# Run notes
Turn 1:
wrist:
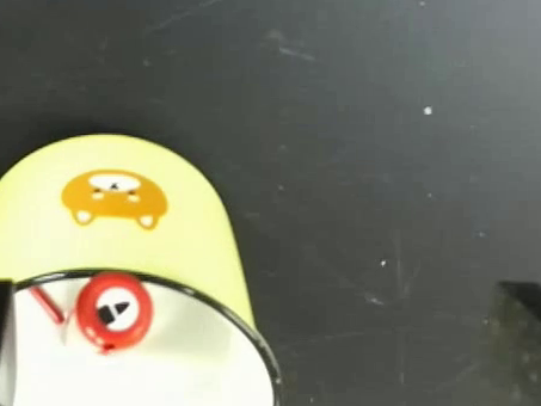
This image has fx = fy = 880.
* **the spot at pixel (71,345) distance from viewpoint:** 8.8in.
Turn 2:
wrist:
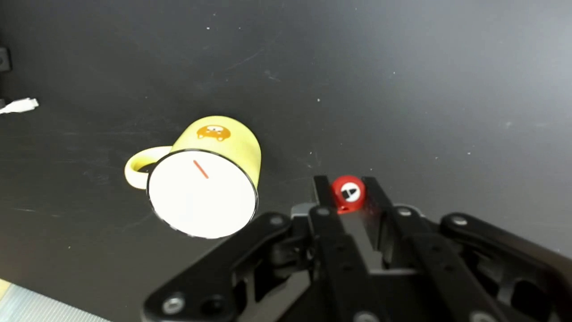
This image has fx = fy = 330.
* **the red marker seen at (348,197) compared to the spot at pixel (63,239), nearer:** The red marker seen at (348,197).
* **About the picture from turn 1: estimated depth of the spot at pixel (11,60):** 10.3in.
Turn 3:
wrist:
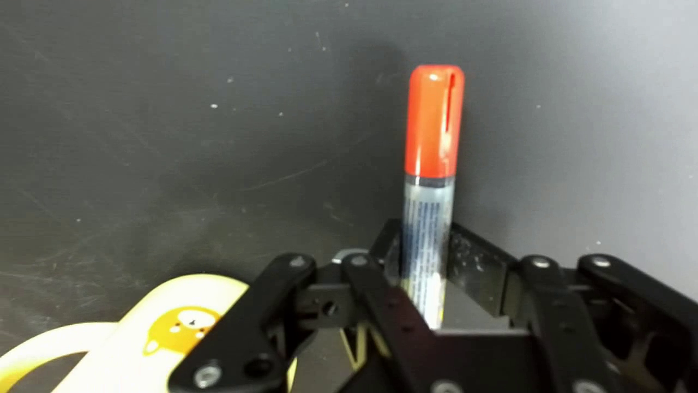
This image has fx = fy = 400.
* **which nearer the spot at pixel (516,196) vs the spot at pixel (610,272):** The spot at pixel (610,272).
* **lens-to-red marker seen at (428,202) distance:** 5.7in.
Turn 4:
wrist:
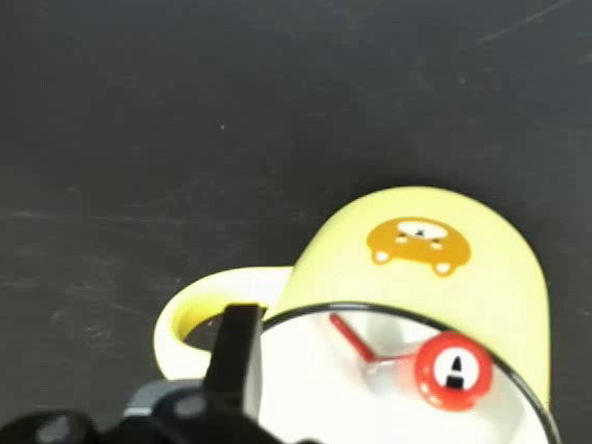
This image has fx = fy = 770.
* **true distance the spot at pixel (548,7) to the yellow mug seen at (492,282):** 3.2in.
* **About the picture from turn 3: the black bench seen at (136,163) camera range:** 7.1in.
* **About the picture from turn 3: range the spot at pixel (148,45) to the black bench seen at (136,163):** 2.1in.
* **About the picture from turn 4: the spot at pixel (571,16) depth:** 8.7in.
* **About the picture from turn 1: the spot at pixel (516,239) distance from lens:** 12.9in.
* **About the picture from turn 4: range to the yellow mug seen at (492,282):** 8.3in.
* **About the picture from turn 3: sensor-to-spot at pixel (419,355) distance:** 3.1in.
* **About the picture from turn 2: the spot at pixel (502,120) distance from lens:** 12.9in.
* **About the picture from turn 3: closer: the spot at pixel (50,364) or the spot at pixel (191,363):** The spot at pixel (191,363).
